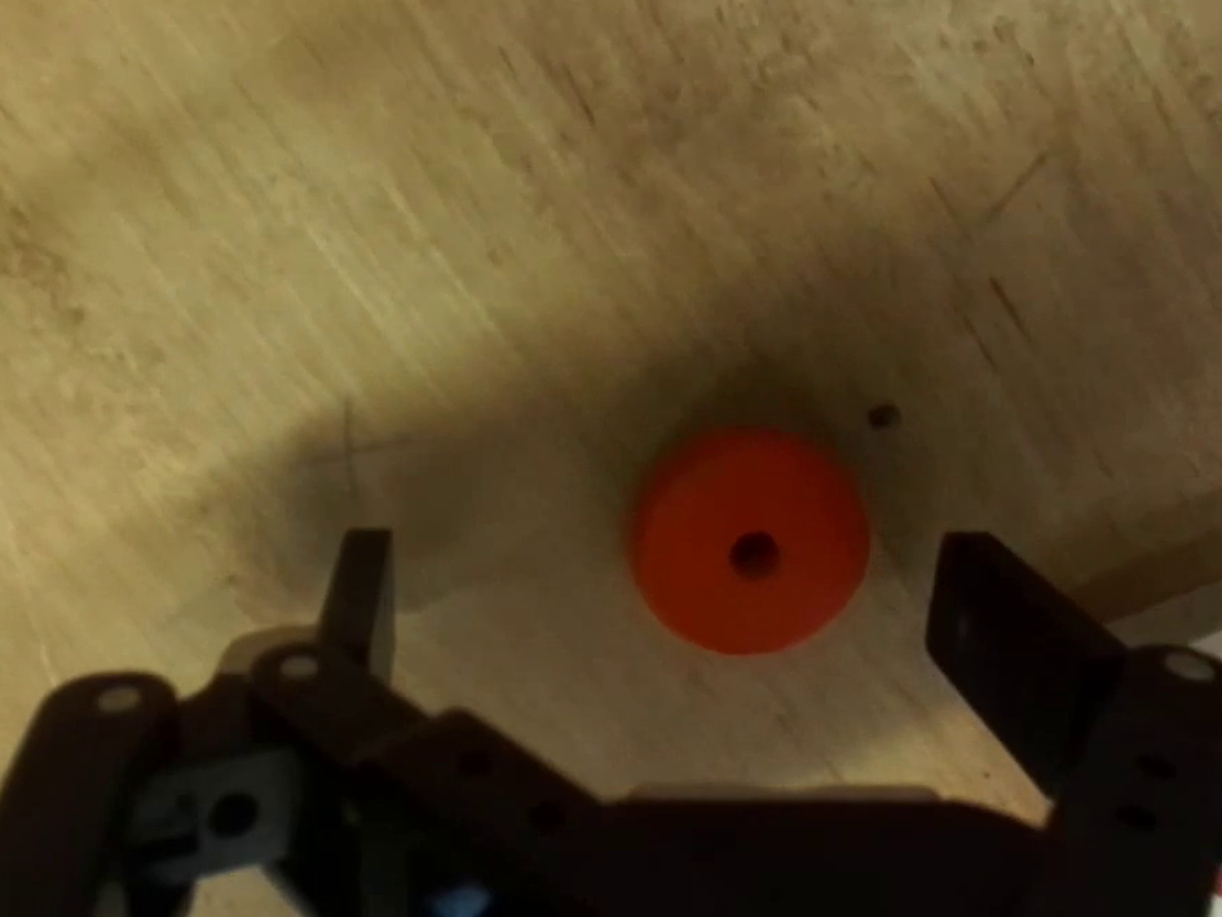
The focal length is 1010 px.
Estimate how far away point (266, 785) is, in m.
0.11
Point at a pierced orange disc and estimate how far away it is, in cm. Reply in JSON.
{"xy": [750, 522], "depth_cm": 15.3}
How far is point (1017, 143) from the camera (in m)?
0.15
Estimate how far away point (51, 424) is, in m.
0.16
